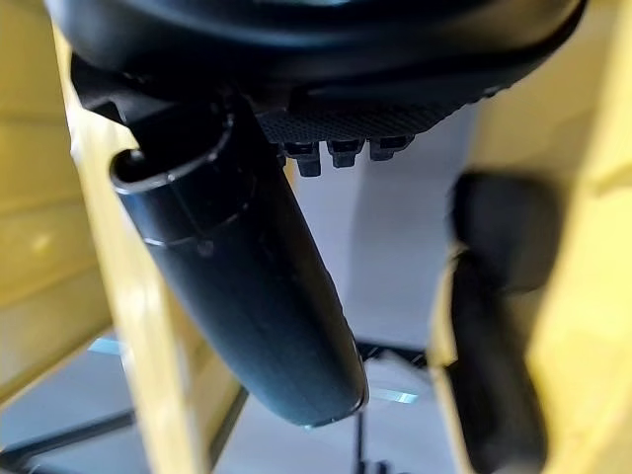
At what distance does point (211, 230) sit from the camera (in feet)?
0.17

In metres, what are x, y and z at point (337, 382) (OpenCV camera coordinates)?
(0.006, 0.035, 0.075)

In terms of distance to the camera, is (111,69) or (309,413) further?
(309,413)

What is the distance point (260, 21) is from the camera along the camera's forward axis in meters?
0.04

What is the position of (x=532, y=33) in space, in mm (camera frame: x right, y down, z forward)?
(35, -34, 47)

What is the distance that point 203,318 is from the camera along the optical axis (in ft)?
0.21

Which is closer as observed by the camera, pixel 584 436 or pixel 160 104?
pixel 160 104

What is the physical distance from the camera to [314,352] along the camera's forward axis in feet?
0.23

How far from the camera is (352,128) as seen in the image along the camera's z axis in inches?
2.84

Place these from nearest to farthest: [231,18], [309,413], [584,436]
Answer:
1. [231,18]
2. [309,413]
3. [584,436]

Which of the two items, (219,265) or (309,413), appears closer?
(219,265)

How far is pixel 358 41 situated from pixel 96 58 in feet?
0.13

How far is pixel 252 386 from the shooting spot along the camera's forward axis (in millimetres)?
74

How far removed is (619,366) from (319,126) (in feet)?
0.86

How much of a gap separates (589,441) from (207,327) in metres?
0.30

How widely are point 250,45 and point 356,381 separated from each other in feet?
0.26

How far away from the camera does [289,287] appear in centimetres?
6.2

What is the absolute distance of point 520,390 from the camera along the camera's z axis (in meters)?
0.30

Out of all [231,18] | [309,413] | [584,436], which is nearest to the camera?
[231,18]

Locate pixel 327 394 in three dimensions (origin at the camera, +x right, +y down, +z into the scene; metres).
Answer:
(0.003, 0.038, 0.075)

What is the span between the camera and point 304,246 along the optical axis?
0.07 metres

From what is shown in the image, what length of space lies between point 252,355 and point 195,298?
0.062 ft
